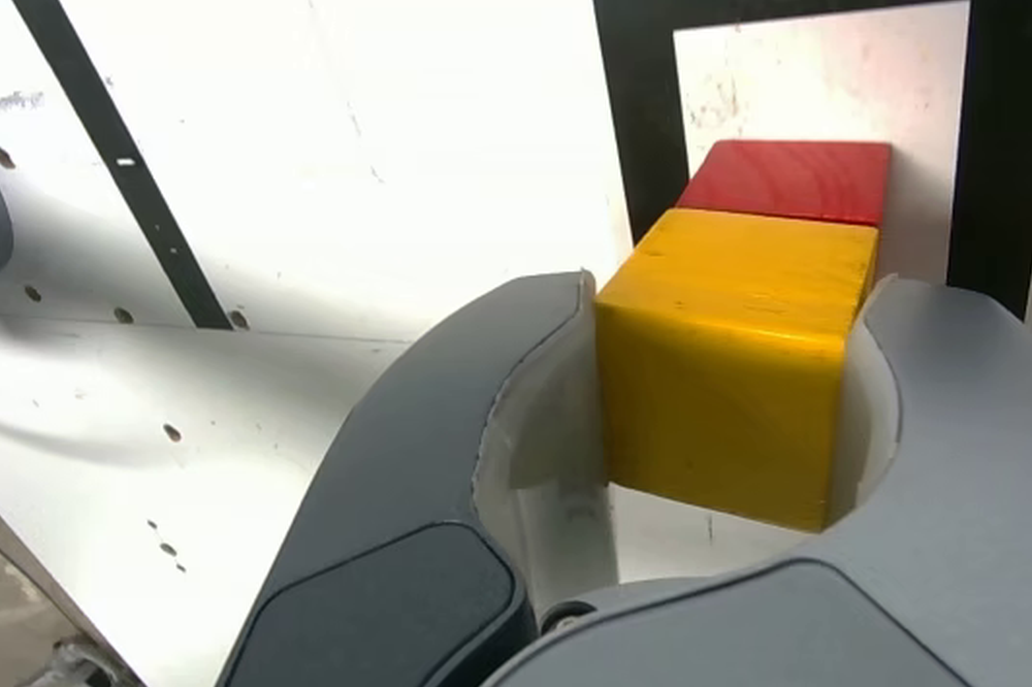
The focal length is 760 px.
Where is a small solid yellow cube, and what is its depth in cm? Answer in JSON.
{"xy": [730, 359], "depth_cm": 11.1}
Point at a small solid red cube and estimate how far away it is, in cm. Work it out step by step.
Location: (796, 179)
Edges: (699, 166), (884, 185)
Span in pixels = √((884 − 699)² + (185 − 166)²) = 186 px
Actual span ≈ 3.9 cm
Depth = focal length × actual span / span in pixels = 760 × 3.9 / 186 = 15.9 cm
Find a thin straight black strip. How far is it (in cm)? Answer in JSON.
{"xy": [109, 138], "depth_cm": 25.4}
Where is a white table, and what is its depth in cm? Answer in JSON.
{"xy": [373, 99], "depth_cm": 20.9}
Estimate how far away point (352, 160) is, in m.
0.224
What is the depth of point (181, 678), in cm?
55.7
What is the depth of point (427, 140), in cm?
21.1
